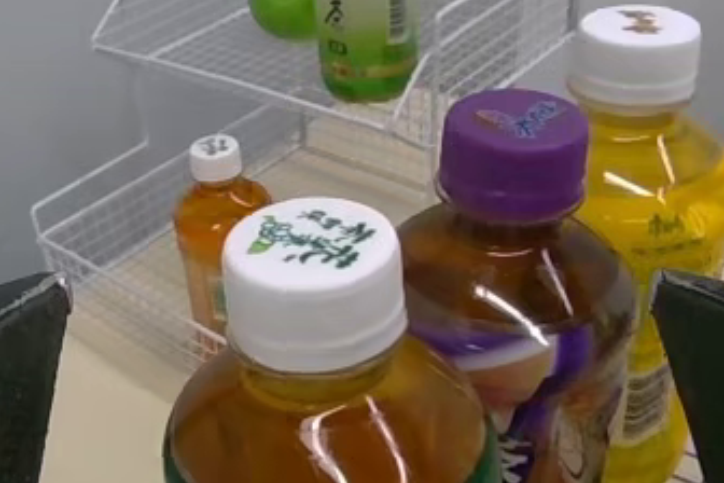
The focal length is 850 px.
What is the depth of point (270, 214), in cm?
15.2
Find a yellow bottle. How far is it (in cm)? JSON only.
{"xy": [662, 177], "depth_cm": 21.5}
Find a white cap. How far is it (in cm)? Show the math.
Location: (313, 264)
Opposite edges: (224, 293), (402, 278)
Size in pixels = sqrt((402 - 224)**2 + (293 - 278)**2) = 179 px
Physical size ~ 3.0 cm
Distance from the camera = focal length * physical size / size in pixels = 850 * 3.0 / 179 = 14.2 cm
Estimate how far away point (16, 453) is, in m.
0.082
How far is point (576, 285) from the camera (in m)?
0.185
